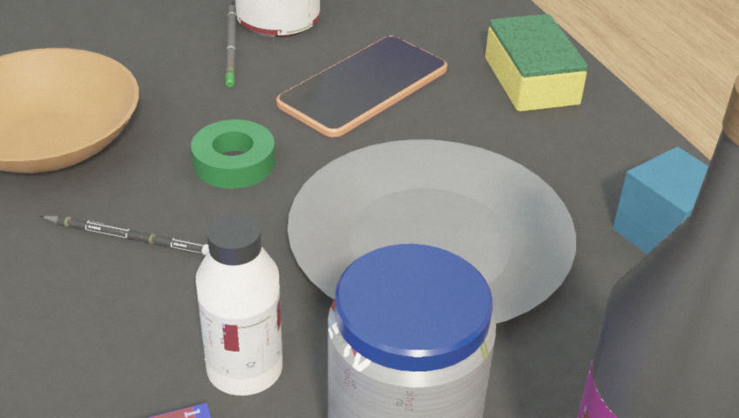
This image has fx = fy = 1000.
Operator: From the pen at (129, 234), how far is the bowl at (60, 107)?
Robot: 181 mm
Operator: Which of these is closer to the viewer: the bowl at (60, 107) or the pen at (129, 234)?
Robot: The pen
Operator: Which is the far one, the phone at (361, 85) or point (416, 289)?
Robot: The phone at (361, 85)
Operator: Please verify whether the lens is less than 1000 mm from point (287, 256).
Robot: Yes
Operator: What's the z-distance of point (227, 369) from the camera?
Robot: 601 mm
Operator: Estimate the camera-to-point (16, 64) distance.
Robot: 833 mm
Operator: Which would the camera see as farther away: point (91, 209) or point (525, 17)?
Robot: Point (525, 17)
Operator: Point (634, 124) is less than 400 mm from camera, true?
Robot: No
